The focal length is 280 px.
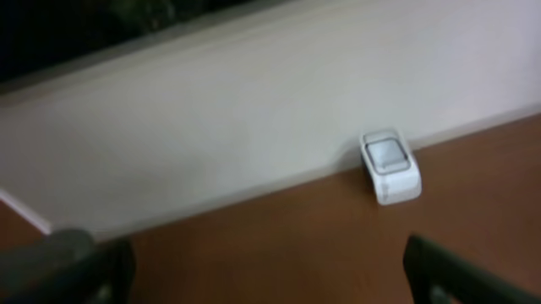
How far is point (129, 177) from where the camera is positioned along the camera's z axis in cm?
61.7

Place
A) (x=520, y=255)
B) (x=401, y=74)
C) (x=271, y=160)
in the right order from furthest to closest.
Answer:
(x=271, y=160)
(x=401, y=74)
(x=520, y=255)

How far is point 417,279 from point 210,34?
0.483 metres

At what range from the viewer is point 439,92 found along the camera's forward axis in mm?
599

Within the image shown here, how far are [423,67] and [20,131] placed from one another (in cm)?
80.7

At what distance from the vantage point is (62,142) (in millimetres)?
548

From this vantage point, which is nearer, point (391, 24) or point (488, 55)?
point (391, 24)

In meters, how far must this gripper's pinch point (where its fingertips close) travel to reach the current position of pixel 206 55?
0.464

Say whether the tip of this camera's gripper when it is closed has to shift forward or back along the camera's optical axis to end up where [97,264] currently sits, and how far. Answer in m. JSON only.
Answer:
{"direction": "back", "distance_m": 0.021}

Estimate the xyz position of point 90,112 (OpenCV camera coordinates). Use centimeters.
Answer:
(-34.9, -7.7, 52.2)

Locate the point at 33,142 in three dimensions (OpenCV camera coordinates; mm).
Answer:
(-475, -21, 540)

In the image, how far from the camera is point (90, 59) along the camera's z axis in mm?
471

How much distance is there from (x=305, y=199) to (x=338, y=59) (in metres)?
0.318

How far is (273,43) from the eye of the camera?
49.5 cm

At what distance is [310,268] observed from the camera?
0.511 m

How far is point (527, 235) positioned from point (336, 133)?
14.76 inches

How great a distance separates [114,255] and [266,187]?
61.1 centimetres

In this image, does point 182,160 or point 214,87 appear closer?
point 214,87

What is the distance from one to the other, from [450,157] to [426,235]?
22.9 centimetres

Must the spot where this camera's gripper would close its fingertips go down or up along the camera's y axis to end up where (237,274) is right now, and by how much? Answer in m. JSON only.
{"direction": "down", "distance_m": 0.207}

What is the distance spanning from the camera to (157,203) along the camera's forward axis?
26.37 inches

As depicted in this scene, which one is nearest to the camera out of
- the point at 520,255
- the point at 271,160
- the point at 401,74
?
the point at 520,255

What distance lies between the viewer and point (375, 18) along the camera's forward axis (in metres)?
0.491

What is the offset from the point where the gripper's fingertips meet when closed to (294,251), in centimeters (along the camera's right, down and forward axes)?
(4.6, 16.3, 45.3)

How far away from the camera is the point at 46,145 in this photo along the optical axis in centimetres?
54.7

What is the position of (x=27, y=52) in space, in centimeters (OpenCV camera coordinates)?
(-40.8, -16.7, 45.3)
